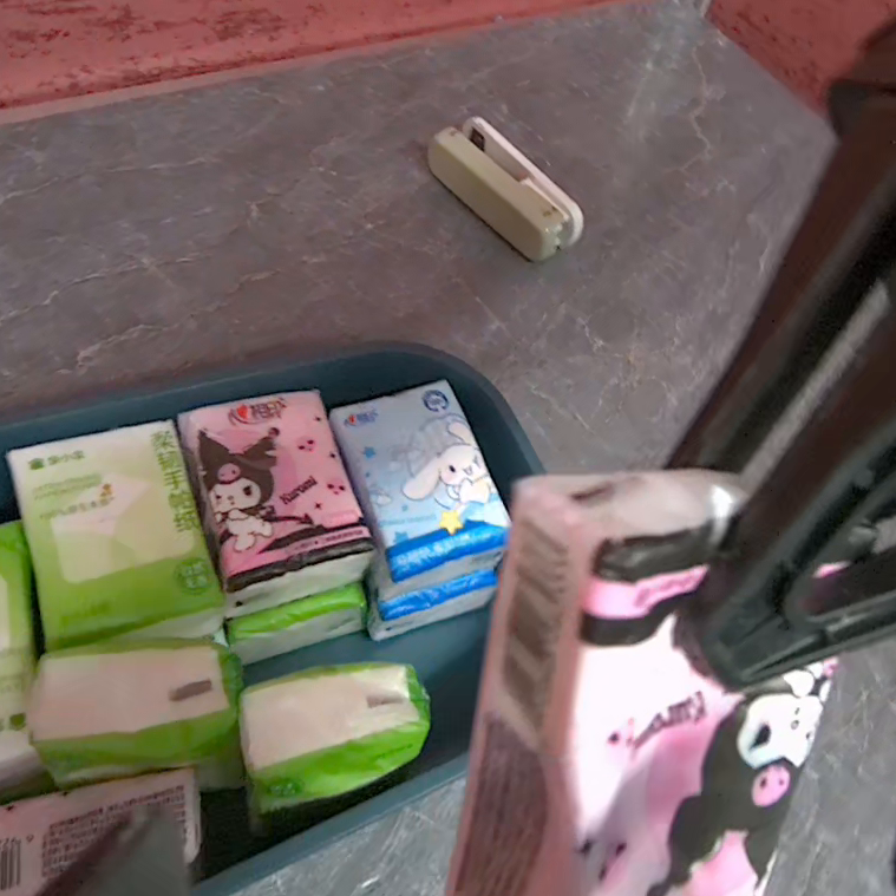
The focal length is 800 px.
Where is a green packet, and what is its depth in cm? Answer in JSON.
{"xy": [341, 720], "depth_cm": 23.7}
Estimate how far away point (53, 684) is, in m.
0.22
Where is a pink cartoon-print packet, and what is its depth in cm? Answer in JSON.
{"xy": [633, 765], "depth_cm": 11.0}
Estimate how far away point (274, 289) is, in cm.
42.7
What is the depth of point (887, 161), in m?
0.12
